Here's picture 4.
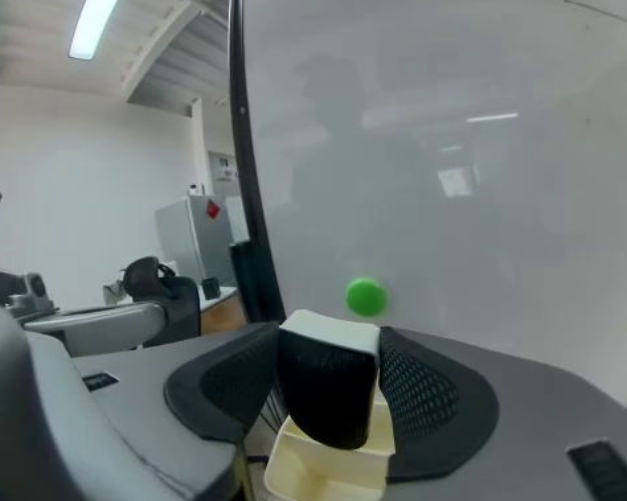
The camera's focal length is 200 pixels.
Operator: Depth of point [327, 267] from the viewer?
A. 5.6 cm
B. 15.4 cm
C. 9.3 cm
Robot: B. 15.4 cm
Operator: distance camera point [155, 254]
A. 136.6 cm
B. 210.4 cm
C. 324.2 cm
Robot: B. 210.4 cm
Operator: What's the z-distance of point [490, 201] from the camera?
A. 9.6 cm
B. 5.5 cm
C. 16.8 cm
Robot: A. 9.6 cm
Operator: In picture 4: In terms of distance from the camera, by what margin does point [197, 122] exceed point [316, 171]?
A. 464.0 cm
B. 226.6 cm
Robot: B. 226.6 cm
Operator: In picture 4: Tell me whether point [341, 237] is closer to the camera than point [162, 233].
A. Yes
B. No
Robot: A. Yes
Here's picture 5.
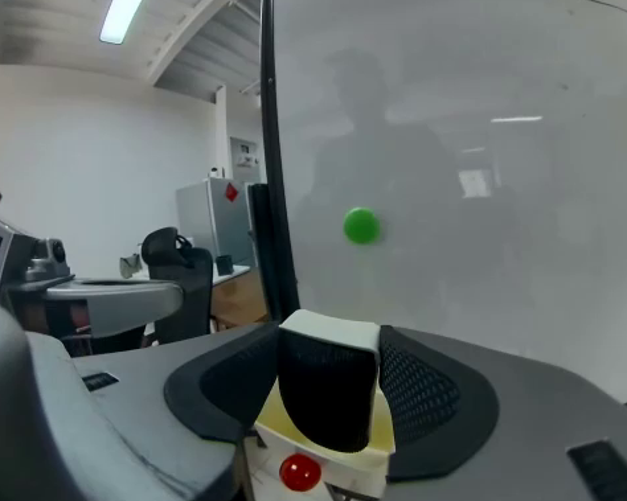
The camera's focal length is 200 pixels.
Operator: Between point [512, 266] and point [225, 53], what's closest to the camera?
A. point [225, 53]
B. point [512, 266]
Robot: B. point [512, 266]
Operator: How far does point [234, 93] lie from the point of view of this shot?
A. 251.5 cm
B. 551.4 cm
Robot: A. 251.5 cm
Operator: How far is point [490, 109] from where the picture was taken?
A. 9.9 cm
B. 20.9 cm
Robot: A. 9.9 cm
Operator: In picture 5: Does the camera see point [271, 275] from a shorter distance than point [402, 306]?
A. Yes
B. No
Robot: B. No
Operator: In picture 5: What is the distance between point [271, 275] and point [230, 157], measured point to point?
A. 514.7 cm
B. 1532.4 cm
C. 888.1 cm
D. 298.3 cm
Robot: D. 298.3 cm
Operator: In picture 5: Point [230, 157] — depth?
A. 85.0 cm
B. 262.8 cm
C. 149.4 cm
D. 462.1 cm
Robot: B. 262.8 cm
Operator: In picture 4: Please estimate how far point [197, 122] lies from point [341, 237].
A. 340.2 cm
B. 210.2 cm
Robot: A. 340.2 cm
